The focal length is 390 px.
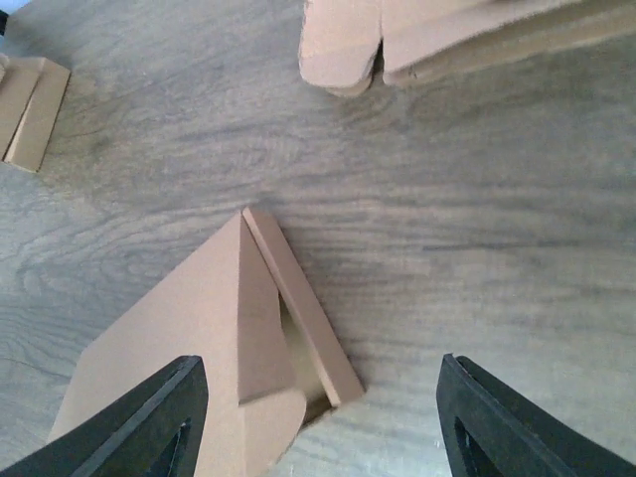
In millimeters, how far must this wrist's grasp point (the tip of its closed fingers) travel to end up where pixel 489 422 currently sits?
38

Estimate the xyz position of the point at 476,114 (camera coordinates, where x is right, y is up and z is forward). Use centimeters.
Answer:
(9.0, 7.0, 21.7)

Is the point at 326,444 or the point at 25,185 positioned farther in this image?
the point at 25,185

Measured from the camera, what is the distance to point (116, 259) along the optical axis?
36.2 cm

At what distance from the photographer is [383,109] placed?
248 mm

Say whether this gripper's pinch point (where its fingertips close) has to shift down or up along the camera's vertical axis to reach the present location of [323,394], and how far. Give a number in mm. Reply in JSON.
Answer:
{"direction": "down", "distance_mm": 52}

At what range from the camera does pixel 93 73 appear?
0.45 meters

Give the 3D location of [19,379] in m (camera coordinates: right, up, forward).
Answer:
(-0.317, -0.151, 0.410)

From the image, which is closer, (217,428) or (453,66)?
(217,428)

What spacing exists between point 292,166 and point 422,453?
0.638ft

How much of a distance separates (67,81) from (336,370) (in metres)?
0.49

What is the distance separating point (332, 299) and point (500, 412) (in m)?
0.17

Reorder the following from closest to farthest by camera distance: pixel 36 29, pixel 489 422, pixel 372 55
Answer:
pixel 489 422
pixel 372 55
pixel 36 29

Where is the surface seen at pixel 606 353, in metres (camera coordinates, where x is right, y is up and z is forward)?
(0.128, -0.051, 0.169)

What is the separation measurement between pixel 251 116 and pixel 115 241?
0.600ft

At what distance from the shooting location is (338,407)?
22.6 cm

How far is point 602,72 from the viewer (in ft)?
0.62

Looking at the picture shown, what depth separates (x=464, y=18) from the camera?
209mm

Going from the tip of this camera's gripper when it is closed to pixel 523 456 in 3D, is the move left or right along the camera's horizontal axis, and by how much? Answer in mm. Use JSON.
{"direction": "right", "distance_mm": 32}

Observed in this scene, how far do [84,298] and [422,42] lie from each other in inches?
14.57

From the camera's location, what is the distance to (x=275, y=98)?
29.8cm

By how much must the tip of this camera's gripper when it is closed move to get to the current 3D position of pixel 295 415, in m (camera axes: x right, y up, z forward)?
(-0.010, -0.040, 0.067)

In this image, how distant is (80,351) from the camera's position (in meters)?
0.36

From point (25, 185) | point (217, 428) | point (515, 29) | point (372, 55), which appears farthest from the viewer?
point (25, 185)

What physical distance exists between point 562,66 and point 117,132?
1.290 ft

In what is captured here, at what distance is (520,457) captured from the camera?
0.206 feet

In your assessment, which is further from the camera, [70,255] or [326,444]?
[70,255]
